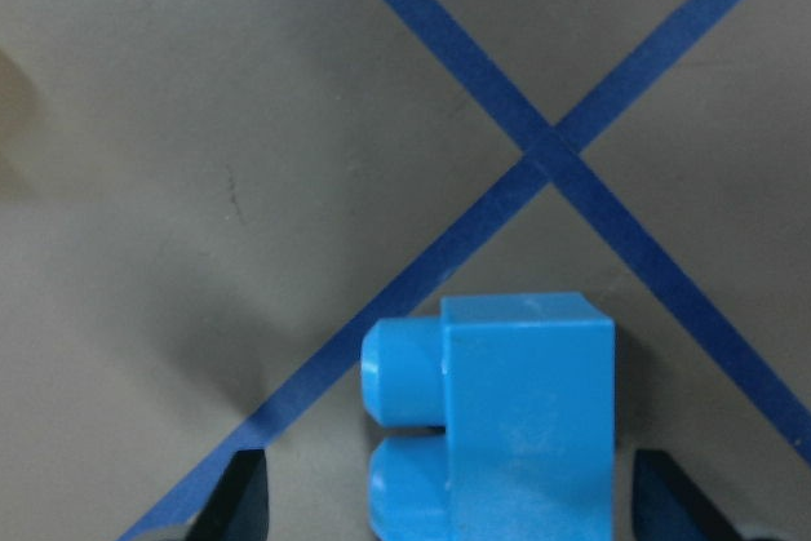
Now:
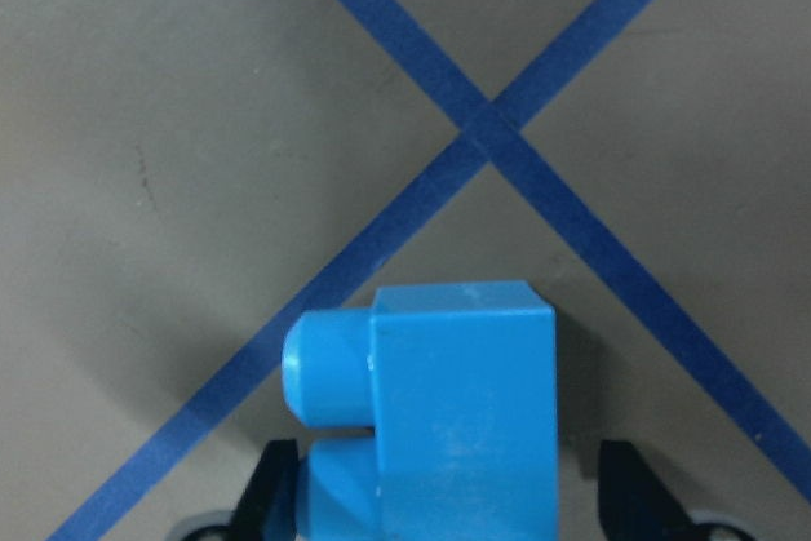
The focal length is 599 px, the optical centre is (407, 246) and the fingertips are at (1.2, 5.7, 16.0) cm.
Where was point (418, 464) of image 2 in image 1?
[485, 461]
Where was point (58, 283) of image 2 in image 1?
[152, 290]
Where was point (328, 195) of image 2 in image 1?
[400, 212]
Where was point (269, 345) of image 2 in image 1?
[343, 348]
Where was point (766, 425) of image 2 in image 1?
[805, 431]
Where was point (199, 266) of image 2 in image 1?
[281, 275]
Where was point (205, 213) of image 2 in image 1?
[288, 227]
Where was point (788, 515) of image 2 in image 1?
out of view
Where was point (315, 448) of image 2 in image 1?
[386, 445]
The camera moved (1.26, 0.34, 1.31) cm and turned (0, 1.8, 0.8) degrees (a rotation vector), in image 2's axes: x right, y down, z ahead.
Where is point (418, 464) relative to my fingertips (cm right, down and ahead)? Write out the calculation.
In image 1: (485, 461)
Lens distortion: small
With the camera's turn undone = (485, 461) rotated by (0, -1.8, -0.8) degrees = (469, 459)
Shift in x = 469 - 418 = 51 px
Pixels from centre = 469 - 407 = 62 px
Depth = (focal length * move right - pixels from centre * move ahead) / shift = (599 * 1.26 - 62 * 1.31) / 51 = (754.74 - 81.22) / 51 = 673.52 / 51 = 13.2 cm
Right of the camera = (x - centre x) * depth / focal length = (418 - 407) * 13.2 / 599 = 0.2 cm
Down from the camera = (y - centre y) * depth / focal length = (464 - 246) * 13.2 / 599 = 4.8 cm
Offset = (right, down, depth) - fingertips = (0.2, 4.8, 13.2) - (1.2, 5.7, 16.0) = (-1.0, -0.9, -2.8) cm
Between the fingers? maybe
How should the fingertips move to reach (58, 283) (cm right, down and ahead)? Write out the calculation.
In image 1: (152, 290)
Lens distortion: small
With the camera's turn undone = (152, 290) rotated by (0, -1.8, -0.8) degrees = (130, 294)
Shift in x = 130 - 58 = 72 px
Pixels from centre = 130 - 407 = -277 px
Depth = (focal length * move right - pixels from centre * move ahead) / shift = (599 * 1.26 - (-277) * 1.31) / 72 = (754.74 - (-362.87)) / 72 = 1117.61 / 72 = 15.5 cm
Right of the camera = (x - centre x) * depth / focal length = (58 - 407) * 15.5 / 599 = -9.0 cm
Down from the camera = (y - centre y) * depth / focal length = (283 - 246) * 15.5 / 599 = 1.0 cm
Offset = (right, down, depth) - fingertips = (-9.0, 1.0, 15.5) - (1.2, 5.7, 16.0) = (-10.2, -4.7, -0.5) cm
Between the fingers? no
